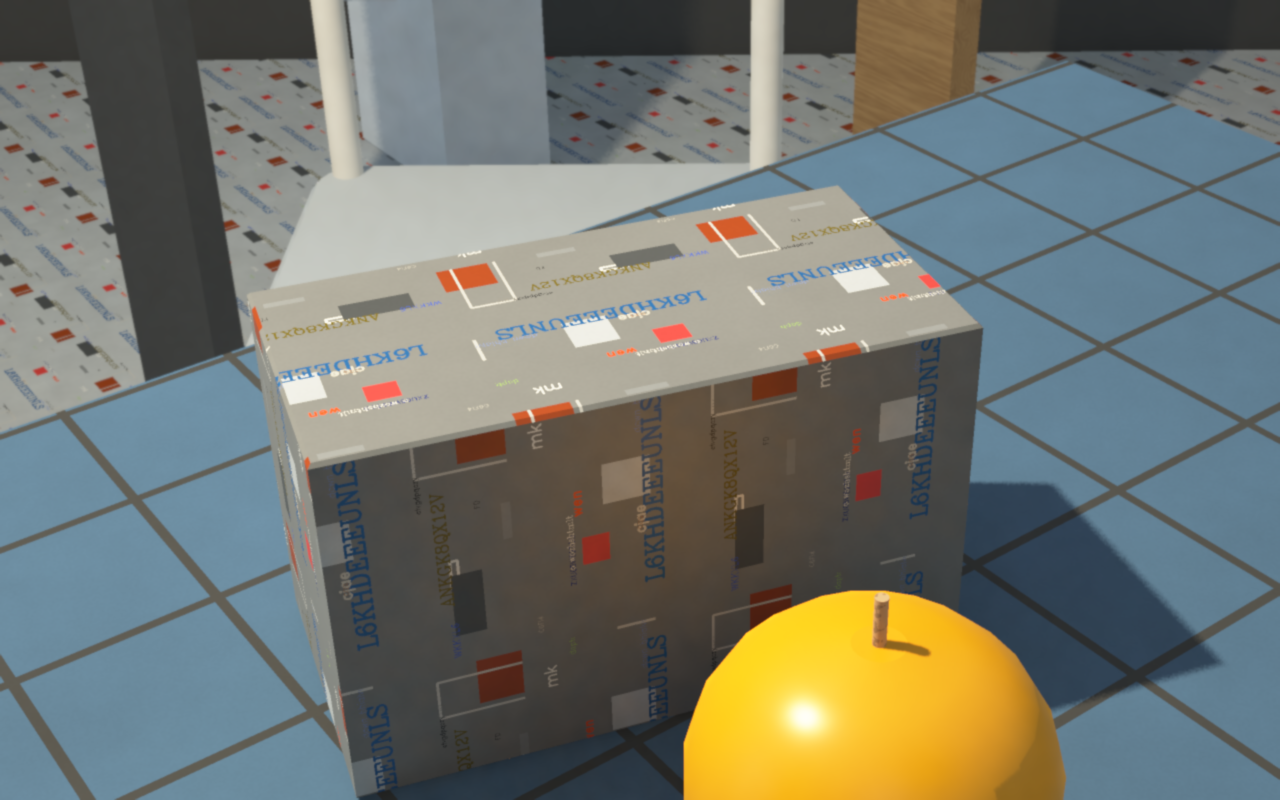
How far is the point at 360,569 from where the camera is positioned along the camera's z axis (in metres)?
0.34

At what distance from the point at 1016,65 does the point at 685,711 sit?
2.77m

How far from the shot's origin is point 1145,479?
0.46 metres

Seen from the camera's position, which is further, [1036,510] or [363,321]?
[1036,510]

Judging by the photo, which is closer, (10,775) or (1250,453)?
(10,775)

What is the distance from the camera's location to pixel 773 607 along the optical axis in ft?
1.26

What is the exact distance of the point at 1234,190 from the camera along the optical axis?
1.957ft

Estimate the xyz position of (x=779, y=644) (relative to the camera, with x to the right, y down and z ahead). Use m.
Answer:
(0.024, 0.043, 0.320)

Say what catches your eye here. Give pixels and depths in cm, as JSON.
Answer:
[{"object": "box", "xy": [604, 467], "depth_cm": 35.1}]

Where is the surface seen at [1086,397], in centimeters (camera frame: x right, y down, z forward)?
(12.1, -0.1, 49.4)

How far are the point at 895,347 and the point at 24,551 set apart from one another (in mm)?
225

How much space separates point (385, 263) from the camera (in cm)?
151.8

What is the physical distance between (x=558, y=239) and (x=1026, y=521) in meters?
0.14

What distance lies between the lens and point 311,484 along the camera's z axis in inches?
13.03

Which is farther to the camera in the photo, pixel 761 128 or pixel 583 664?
pixel 761 128

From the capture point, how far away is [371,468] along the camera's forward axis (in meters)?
0.33

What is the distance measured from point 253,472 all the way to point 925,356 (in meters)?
0.19

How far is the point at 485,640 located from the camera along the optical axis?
1.192 feet
